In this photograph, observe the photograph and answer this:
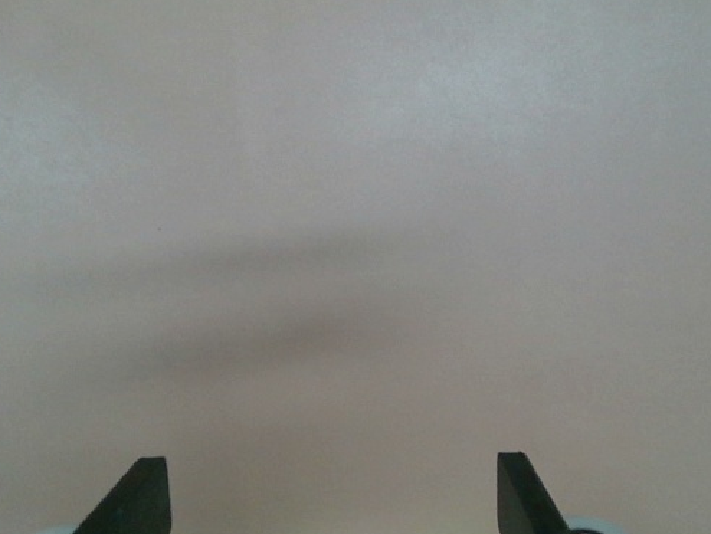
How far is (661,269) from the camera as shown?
61.8 cm

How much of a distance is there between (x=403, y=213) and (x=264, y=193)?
6.18 inches

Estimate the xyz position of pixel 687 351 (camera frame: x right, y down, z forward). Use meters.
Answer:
(0.388, 0.099, 0.636)

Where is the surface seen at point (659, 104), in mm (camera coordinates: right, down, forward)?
(330, -176, 586)

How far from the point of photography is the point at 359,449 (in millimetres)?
678

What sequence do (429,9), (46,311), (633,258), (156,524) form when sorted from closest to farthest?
1. (156,524)
2. (429,9)
3. (633,258)
4. (46,311)

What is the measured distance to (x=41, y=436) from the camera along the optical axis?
68.9 centimetres

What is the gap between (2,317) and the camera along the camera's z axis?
0.662m

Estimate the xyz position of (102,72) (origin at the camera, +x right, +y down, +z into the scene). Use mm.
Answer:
(-273, -211, 605)

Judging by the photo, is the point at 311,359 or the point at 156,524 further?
the point at 311,359

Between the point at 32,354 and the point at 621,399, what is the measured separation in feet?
2.298

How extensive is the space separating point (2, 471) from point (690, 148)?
2.935 ft

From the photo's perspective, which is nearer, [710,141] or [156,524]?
[156,524]

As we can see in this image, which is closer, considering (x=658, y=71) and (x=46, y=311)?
(x=658, y=71)

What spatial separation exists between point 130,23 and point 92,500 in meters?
0.567

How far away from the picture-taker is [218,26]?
0.591 meters

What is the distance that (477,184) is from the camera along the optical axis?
610mm

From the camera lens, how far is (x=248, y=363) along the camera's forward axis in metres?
0.662

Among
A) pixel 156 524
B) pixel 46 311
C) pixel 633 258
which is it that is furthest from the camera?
pixel 46 311

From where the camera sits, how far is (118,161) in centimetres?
62.2

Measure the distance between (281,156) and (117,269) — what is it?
0.757 feet

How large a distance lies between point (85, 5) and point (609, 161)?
23.21 inches

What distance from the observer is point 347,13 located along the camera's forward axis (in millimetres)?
582
